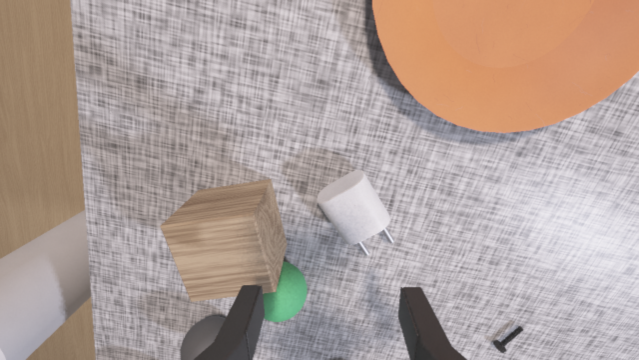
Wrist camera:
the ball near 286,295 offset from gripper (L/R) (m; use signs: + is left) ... +0.028
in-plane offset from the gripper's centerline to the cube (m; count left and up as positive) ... +0.055, +0.013
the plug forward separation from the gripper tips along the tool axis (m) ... 0.054
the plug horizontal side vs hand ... right
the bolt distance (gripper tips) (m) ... 0.193
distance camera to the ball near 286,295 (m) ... 0.189
